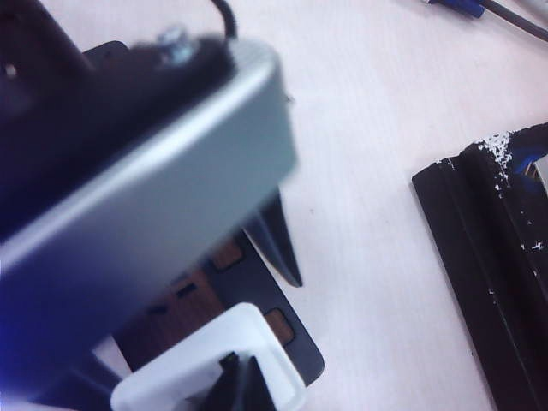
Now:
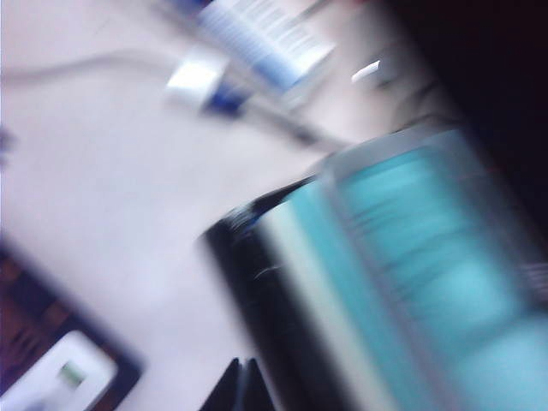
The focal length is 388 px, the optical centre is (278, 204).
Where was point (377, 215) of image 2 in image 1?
out of view
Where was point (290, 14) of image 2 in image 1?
out of view
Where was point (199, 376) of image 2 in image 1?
[386, 348]
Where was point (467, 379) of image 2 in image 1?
out of view
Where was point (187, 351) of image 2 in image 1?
[373, 307]
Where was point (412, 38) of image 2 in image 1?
out of view
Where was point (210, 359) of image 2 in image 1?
[404, 327]
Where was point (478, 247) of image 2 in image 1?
out of view
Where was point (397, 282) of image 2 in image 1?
out of view
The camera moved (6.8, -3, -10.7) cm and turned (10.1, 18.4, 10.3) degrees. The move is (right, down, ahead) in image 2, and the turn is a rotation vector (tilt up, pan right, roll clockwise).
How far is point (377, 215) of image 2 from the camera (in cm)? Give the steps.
Match in image 1: out of view, so can't triangulate
Estimated depth ≈ 29.5 cm
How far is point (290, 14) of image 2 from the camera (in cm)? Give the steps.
Match in image 1: out of view, so can't triangulate
Estimated depth ≈ 45.6 cm
